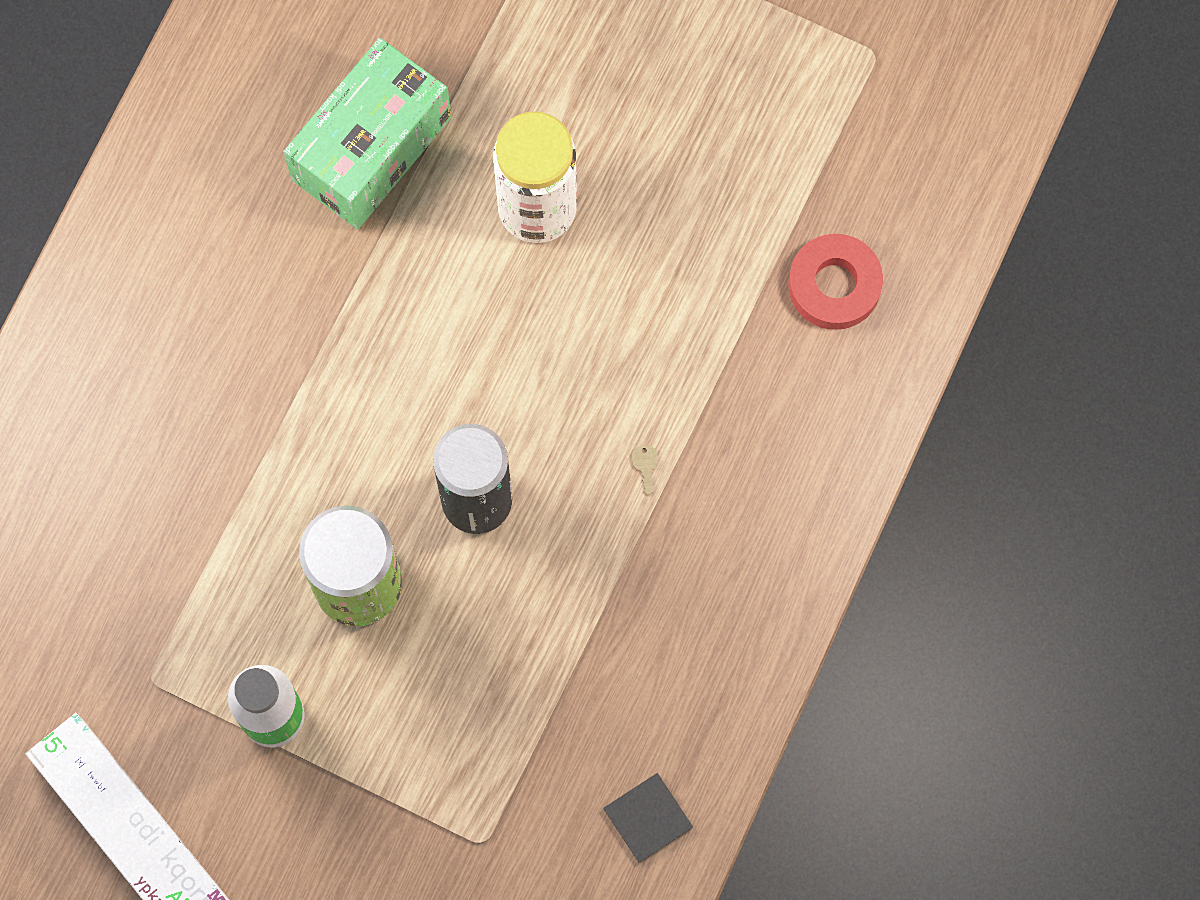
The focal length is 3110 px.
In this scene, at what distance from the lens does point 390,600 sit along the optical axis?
2.280 meters

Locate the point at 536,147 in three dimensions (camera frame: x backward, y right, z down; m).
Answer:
(-2.251, -0.046, -0.219)

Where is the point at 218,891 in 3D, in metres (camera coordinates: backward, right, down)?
(-2.231, -0.273, 0.316)

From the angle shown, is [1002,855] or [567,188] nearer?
[567,188]

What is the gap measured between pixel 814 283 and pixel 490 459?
315mm

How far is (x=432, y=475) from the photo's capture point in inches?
92.04

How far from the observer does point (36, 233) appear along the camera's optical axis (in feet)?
10.239

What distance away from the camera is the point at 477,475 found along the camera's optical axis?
86.62 inches

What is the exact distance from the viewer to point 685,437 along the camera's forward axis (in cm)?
234.5

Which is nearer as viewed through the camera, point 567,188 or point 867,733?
point 567,188

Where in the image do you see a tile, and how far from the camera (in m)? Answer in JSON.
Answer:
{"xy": [648, 817], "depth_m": 2.275}

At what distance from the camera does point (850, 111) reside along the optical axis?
240.7 centimetres

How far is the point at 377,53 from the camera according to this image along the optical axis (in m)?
2.345

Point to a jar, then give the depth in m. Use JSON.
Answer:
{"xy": [535, 177], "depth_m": 2.246}

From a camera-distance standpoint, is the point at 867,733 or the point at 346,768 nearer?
the point at 346,768

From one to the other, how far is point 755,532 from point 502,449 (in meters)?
0.232

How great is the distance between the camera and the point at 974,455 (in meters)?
3.069

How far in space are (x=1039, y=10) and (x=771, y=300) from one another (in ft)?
1.041

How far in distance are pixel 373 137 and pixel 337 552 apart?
0.333 metres
